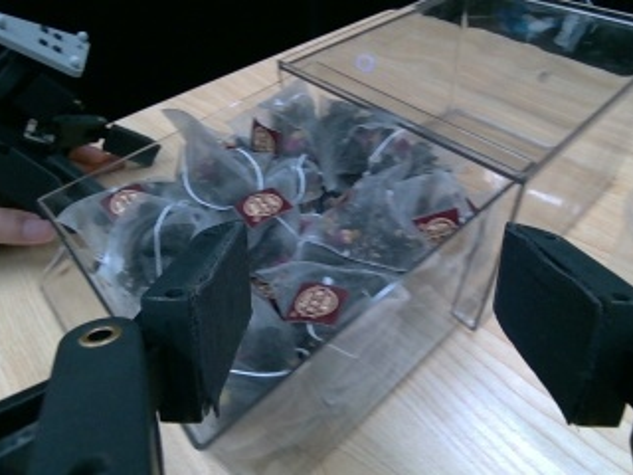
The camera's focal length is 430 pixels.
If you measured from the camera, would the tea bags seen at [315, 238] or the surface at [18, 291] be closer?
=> the tea bags seen at [315, 238]
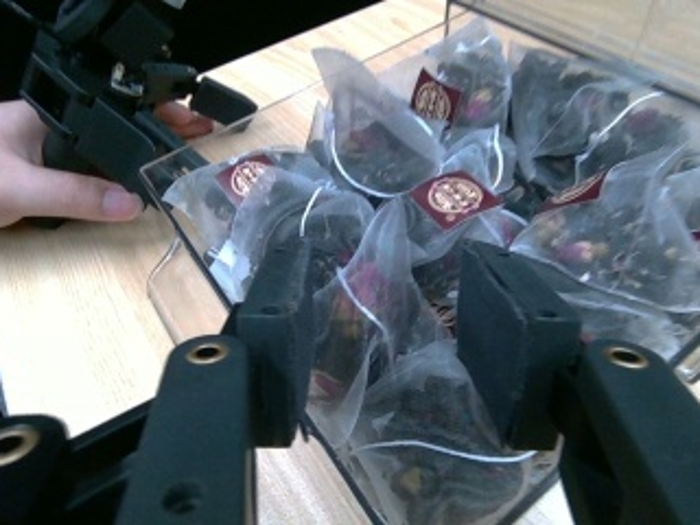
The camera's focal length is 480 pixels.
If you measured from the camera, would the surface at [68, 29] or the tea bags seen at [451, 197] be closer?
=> the tea bags seen at [451, 197]
